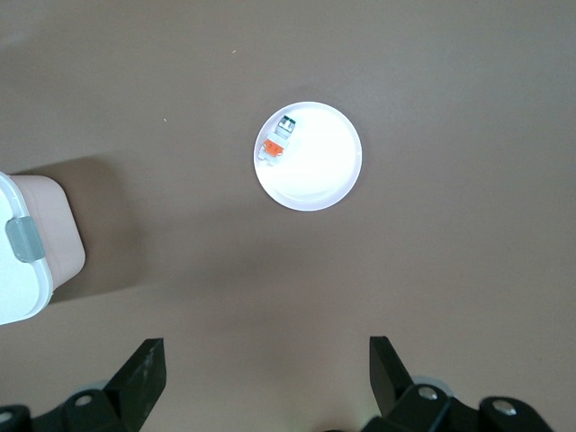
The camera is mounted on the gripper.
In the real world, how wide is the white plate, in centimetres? 18.6
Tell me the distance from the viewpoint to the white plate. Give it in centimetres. 61.5
